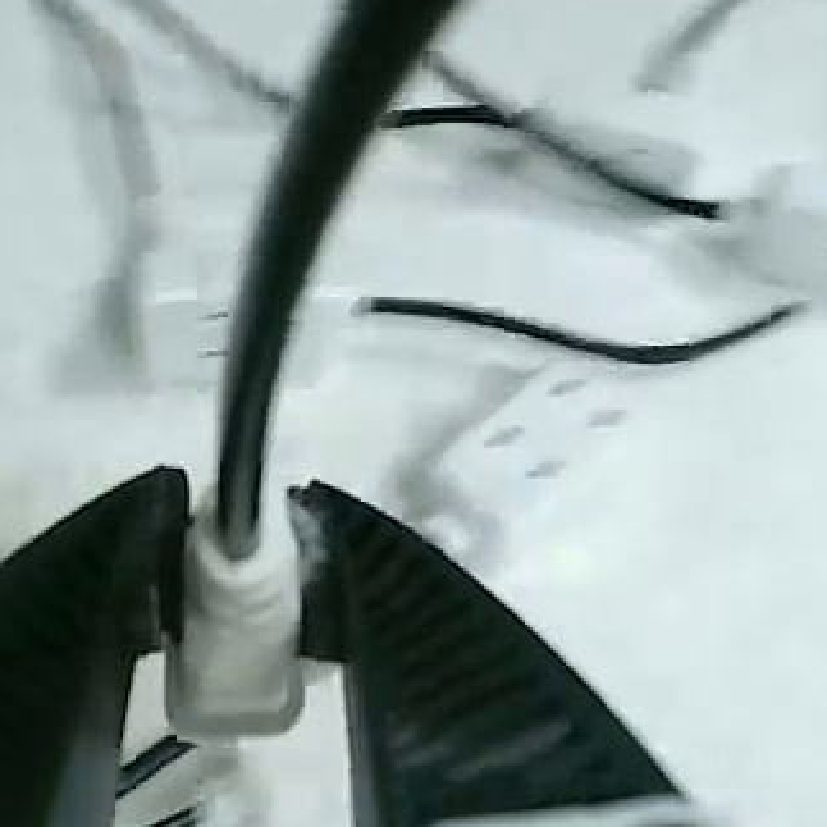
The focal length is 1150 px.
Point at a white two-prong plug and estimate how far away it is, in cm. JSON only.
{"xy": [234, 631], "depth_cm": 12.2}
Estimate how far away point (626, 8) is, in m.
0.413
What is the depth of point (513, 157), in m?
0.363
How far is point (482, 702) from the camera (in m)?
0.095
